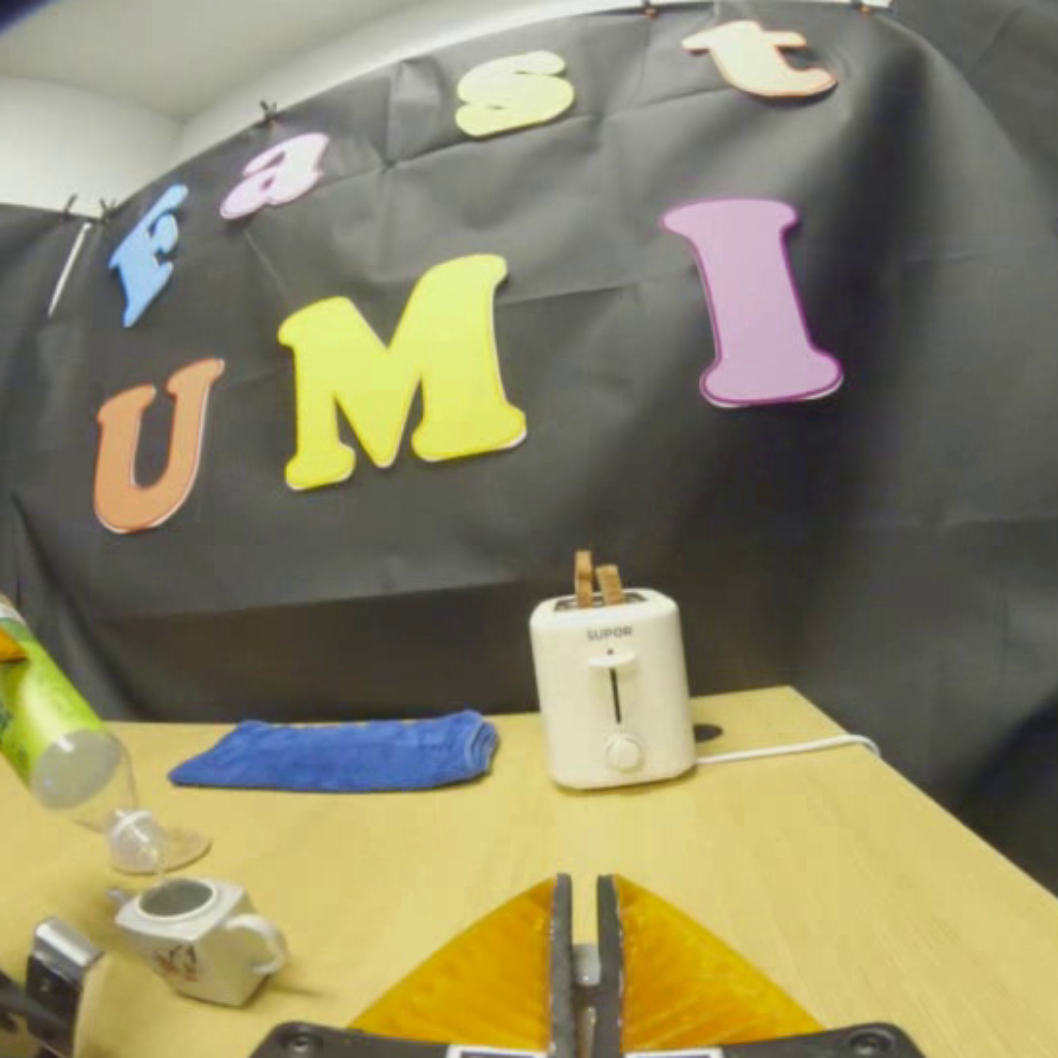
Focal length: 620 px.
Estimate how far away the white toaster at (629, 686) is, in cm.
51.3
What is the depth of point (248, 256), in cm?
78.2
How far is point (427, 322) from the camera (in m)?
0.735
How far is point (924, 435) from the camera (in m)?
0.603
